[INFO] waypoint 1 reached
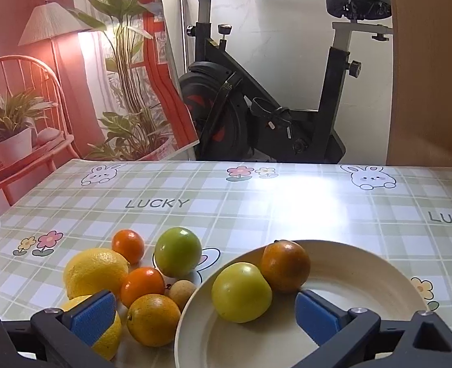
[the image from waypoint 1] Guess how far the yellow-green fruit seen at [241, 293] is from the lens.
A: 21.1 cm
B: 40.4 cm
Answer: A
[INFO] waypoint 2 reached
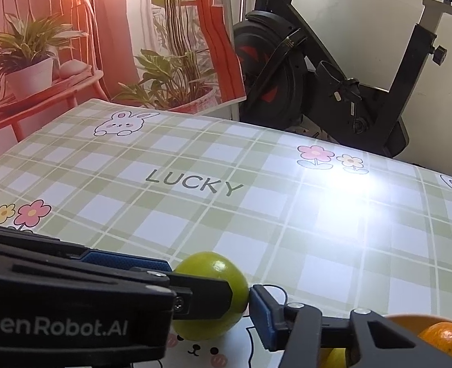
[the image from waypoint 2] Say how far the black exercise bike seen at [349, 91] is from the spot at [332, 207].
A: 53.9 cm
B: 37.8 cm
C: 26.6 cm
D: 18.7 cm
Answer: A
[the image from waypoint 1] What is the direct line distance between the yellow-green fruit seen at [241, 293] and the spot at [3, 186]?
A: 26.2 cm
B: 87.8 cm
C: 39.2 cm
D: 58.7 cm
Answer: B
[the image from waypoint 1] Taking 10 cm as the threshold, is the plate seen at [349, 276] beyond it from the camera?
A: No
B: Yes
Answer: B
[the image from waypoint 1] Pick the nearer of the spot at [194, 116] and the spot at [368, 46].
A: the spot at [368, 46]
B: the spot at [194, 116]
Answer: A
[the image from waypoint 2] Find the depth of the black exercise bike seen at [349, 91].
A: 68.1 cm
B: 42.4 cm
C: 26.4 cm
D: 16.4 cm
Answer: A
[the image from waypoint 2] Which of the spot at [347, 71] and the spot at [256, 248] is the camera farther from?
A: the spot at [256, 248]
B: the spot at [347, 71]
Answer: B
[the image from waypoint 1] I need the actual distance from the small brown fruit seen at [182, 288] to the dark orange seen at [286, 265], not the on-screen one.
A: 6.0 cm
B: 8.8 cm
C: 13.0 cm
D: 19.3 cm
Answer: B
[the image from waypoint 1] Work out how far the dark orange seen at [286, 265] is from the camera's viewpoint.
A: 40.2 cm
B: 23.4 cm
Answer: B
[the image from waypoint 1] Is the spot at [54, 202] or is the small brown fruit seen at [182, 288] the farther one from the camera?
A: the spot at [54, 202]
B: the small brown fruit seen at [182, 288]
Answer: A
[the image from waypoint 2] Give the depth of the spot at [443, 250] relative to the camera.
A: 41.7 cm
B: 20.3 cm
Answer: B
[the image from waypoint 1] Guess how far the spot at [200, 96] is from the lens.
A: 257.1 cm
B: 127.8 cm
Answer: B
